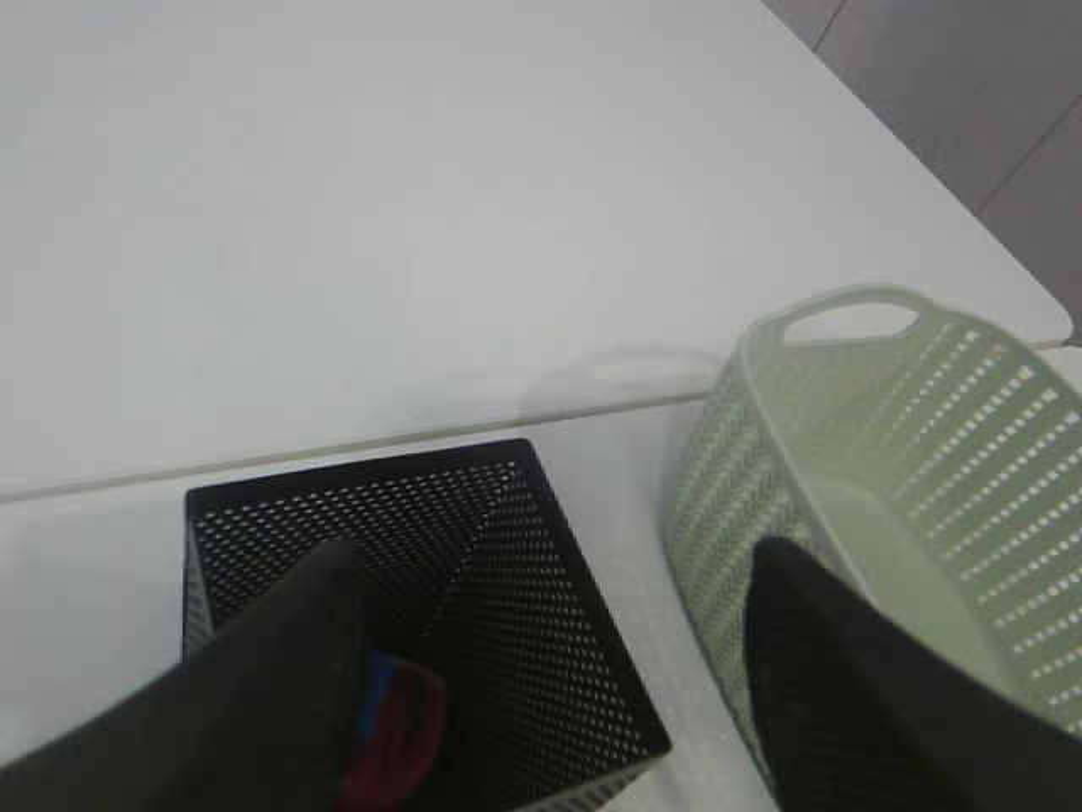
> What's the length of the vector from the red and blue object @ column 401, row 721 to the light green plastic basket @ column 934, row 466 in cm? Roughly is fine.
25cm
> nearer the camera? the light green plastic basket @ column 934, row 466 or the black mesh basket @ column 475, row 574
the black mesh basket
